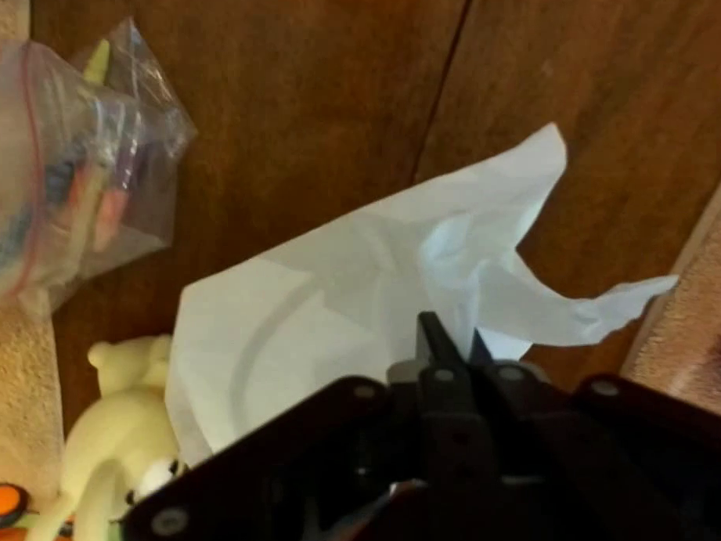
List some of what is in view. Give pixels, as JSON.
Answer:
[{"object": "napkin", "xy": [333, 301]}]

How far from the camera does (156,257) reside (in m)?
0.294

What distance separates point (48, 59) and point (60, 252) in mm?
70

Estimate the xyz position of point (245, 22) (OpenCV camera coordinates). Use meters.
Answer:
(-0.049, -0.105, 0.241)

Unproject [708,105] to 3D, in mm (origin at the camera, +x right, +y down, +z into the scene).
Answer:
(154, -73, 260)

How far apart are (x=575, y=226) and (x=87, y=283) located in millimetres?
253

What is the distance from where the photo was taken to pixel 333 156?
0.883ft

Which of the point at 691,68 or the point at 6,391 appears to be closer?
the point at 691,68

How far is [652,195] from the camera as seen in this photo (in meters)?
0.280

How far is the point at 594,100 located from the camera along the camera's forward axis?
0.847 ft

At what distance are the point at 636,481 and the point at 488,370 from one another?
0.045m

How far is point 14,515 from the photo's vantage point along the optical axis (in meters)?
0.358

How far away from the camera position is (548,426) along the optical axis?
10.1 cm

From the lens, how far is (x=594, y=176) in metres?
0.275

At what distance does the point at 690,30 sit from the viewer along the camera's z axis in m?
0.245

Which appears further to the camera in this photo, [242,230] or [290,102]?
[242,230]

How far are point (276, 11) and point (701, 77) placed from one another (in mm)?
185

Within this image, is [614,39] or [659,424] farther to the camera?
[614,39]
